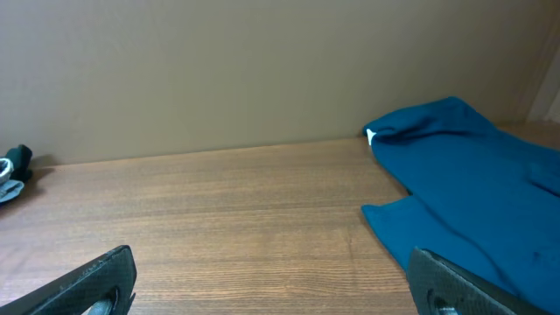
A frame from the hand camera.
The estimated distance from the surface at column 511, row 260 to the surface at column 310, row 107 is 41.5 cm.
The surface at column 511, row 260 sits 26.5 cm from the camera.
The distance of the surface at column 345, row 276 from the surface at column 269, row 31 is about 43.0 cm.
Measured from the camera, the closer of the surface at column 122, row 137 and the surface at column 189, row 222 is the surface at column 189, row 222.
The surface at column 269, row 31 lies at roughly 52.4 cm from the camera.
